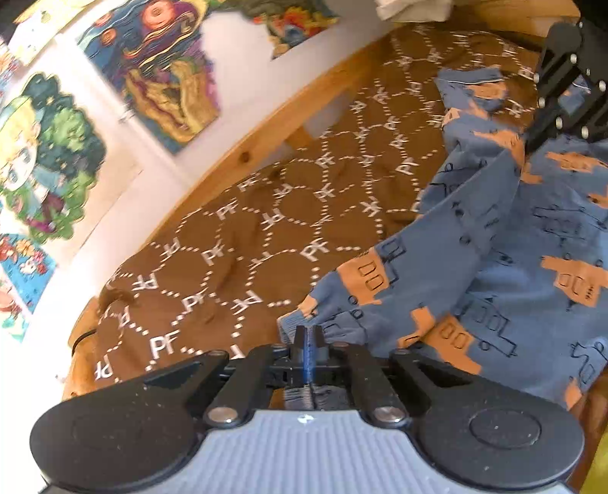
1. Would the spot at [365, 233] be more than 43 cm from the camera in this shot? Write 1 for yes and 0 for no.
0
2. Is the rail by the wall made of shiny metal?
No, the rail by the wall is wooden.
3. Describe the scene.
A blue garment with orange and dark vehicle prints lies on a brown cover patterned with white letters and dashed lines. Behind it are a wooden rail and a white wall with colorful pictures on it. A black and grey gripper is in the foreground, and another black device is at the upper right.
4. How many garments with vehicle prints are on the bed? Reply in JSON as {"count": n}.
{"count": 1}
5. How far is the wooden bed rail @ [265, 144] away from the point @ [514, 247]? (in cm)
42.6
